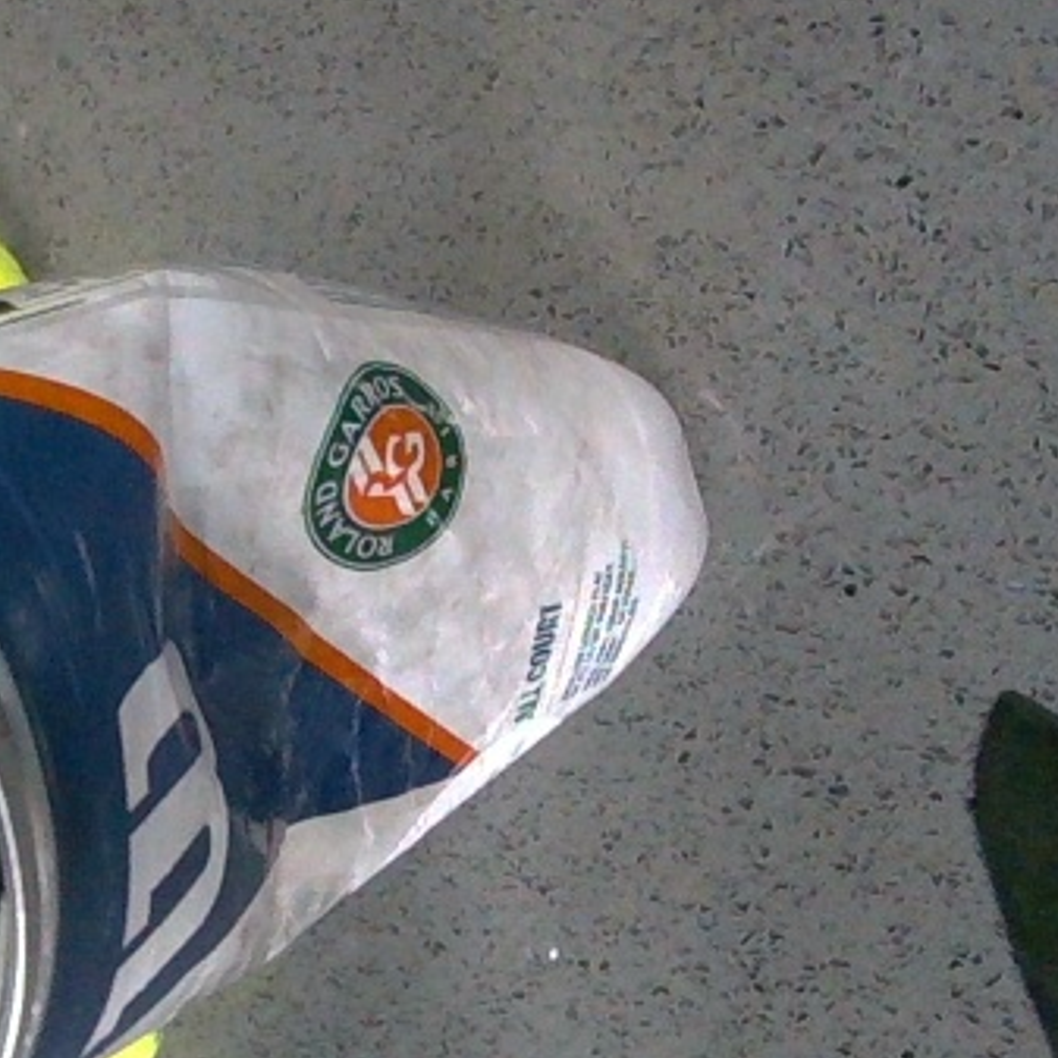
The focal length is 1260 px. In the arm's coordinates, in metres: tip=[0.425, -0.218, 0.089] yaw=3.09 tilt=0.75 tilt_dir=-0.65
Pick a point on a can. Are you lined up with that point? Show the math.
Can: at (252, 557)
Going straight down, the gripper lands at: (960, 510)
Gap right in the picture ≈ -0.040 m
Gap up in the picture ≈ 0.008 m (as if seen from straight overhead; perspective puts the point's pixel below the landing spot)
Picture right, in the arm's axes = (cos(yaw), sin(yaw)) = (cos(3.09), sin(3.09)) = (-0.999, 0.052)
Picture up, in the arm's axes = (-sin(yaw), cos(yaw)) = (-0.052, -0.999)
Move = gap right × picture right + gap up × picture up = -0.040 × (-0.999, 0.052) + 0.008 × (-0.052, -0.999) = (0.040, -0.010) m
Target = tip + move = (0.425, -0.218) + (0.040, -0.010) = (0.465, -0.228) m
Distance to move = √(0.040² + (-0.010)²) = 0.041 m
Lined up (within 0.02 m)? 0.041 ≥ 0.02, so no
